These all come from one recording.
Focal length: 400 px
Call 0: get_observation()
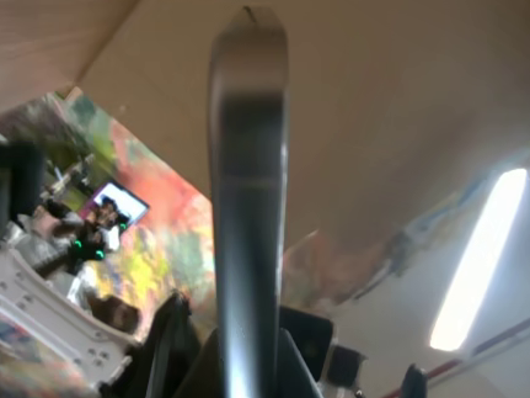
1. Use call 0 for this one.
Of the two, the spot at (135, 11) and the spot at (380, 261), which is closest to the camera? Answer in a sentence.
The spot at (135, 11) is the nearer one.
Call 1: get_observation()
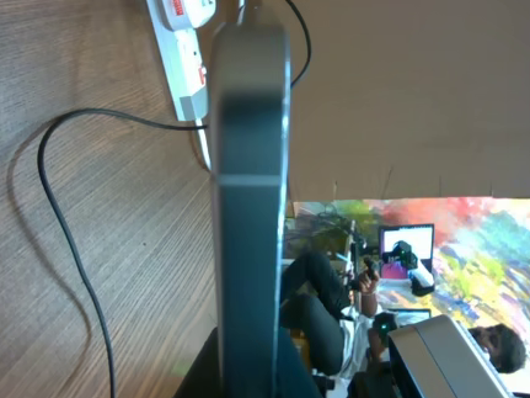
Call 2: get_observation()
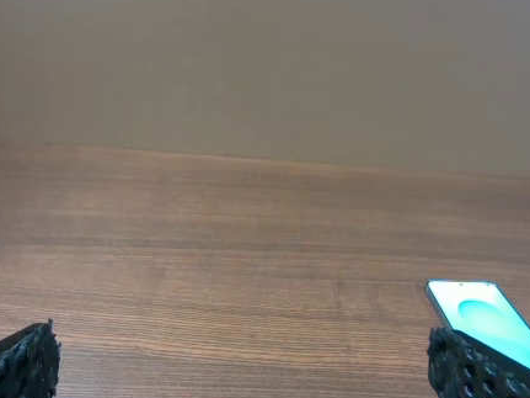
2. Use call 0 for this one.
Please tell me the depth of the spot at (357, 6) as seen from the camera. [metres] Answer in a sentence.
The camera is 0.77 meters from the spot at (357, 6).
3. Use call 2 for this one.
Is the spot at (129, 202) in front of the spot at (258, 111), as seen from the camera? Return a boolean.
True
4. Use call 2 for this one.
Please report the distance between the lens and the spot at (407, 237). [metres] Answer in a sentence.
It's about 0.47 meters away.
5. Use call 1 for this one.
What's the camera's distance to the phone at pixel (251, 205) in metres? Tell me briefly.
Close to 0.05 meters.
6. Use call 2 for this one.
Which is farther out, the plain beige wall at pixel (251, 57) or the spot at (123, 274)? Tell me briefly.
The plain beige wall at pixel (251, 57), by depth.
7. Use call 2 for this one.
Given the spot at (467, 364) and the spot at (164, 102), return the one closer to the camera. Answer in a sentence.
The spot at (467, 364) is in front.
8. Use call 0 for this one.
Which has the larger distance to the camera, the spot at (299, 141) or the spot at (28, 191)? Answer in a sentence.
The spot at (28, 191) is farther.
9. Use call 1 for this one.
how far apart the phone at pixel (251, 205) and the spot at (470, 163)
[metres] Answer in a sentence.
The distance is about 0.89 meters.
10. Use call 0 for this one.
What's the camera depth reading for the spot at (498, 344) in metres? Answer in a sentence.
It's 2.17 meters away.
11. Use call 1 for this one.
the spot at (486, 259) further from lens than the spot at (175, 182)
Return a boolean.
True
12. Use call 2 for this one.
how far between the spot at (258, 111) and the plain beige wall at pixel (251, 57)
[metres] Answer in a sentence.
The distance is about 0.08 meters.
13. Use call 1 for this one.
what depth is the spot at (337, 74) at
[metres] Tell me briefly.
0.79 meters, roughly.
